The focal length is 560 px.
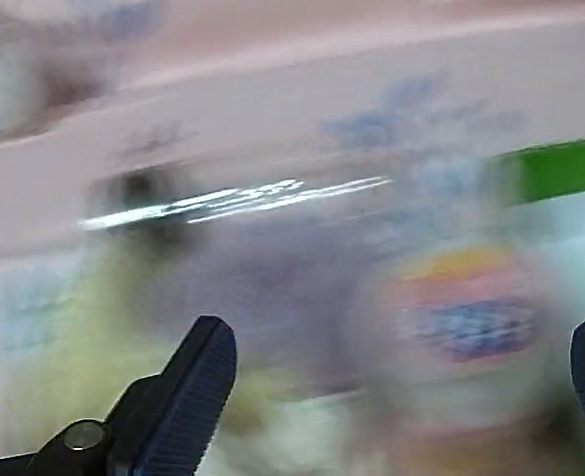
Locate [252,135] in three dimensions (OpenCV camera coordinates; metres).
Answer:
(-0.032, -0.079, 0.435)

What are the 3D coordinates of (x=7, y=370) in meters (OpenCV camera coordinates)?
(-0.192, 0.090, 0.329)

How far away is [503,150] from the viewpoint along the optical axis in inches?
13.68

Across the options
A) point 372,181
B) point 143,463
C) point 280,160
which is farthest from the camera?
point 280,160

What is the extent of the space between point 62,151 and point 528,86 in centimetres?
41.7

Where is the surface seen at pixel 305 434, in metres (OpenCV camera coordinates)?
(0.003, 0.092, 0.252)

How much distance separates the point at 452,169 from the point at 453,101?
7.6 cm

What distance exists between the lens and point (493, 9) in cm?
47.9

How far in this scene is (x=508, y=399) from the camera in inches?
5.60

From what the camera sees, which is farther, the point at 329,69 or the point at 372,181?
the point at 329,69

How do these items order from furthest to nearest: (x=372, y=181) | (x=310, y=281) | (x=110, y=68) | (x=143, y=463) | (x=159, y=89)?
1. (x=110, y=68)
2. (x=159, y=89)
3. (x=372, y=181)
4. (x=310, y=281)
5. (x=143, y=463)

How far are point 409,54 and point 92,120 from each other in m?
0.315

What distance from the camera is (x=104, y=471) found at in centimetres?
7.5

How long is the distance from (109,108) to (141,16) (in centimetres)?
10.7

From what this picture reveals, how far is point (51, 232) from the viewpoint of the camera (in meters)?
0.415

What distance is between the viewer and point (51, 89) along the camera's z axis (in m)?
0.536

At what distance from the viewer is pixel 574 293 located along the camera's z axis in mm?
258

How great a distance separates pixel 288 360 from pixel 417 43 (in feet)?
1.126

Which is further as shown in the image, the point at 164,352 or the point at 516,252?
the point at 164,352

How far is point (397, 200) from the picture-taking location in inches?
13.56

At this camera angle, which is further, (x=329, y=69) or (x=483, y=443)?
(x=329, y=69)

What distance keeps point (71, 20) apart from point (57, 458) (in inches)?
23.38

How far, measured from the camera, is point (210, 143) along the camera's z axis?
0.442 meters
